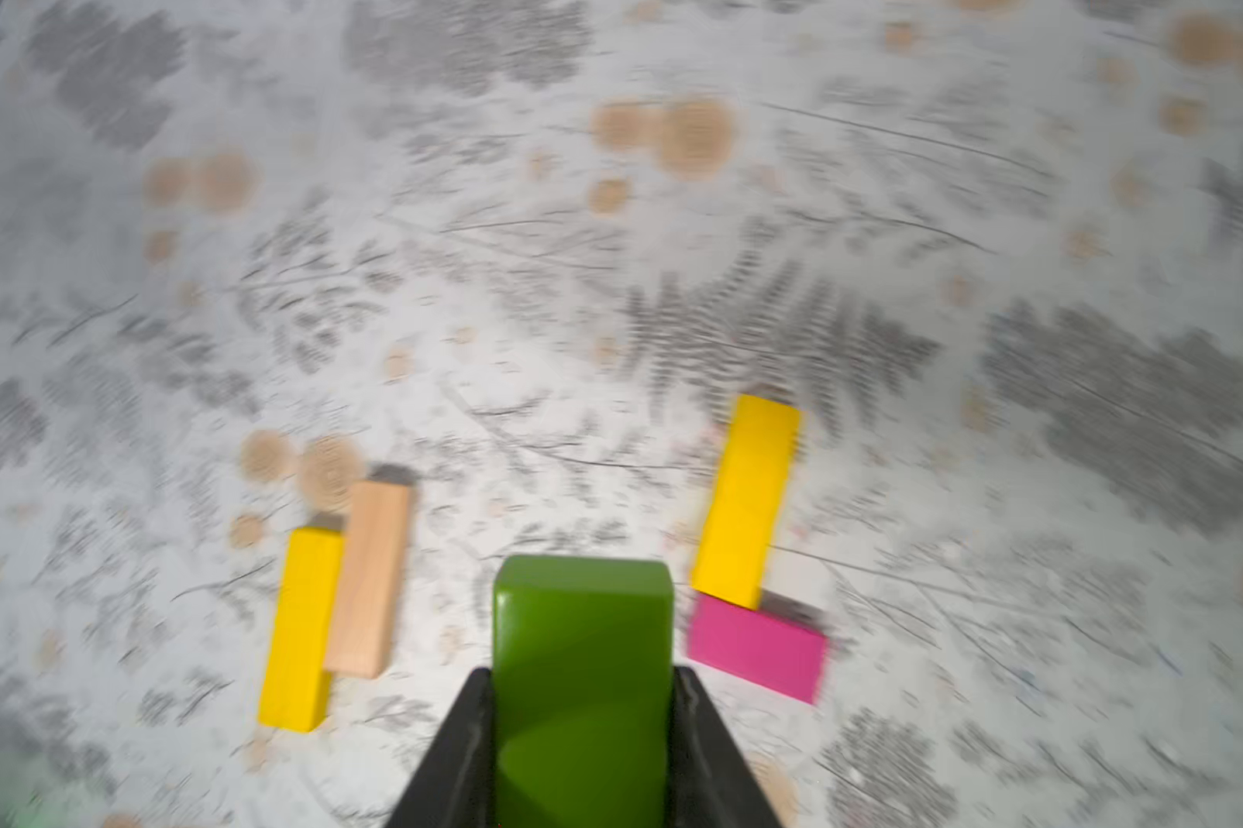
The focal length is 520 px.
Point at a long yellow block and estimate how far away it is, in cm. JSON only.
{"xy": [766, 423], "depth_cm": 25.1}
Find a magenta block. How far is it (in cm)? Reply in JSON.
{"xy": [745, 642], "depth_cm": 24.1}
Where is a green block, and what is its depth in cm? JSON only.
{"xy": [580, 671], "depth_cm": 8.4}
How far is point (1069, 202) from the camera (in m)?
0.260
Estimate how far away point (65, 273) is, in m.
0.326
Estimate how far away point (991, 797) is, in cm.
23.4
